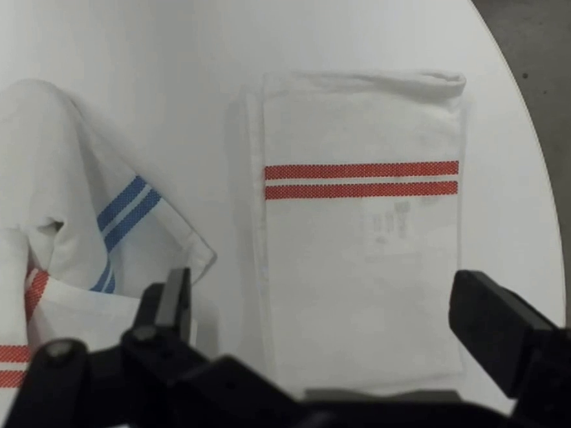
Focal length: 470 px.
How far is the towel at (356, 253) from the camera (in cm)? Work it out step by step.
Physical size ~ 24.7 cm
Edge pixels: (355, 74), (357, 389)
Size in pixels = sqrt((357 - 355)**2 + (389 - 74)**2) = 315 px
Depth = focal length * physical size / size in pixels = 470 * 24.7 / 315 = 36.9 cm
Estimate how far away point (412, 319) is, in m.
0.378
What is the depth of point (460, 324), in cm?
15.3
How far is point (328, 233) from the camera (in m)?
0.368
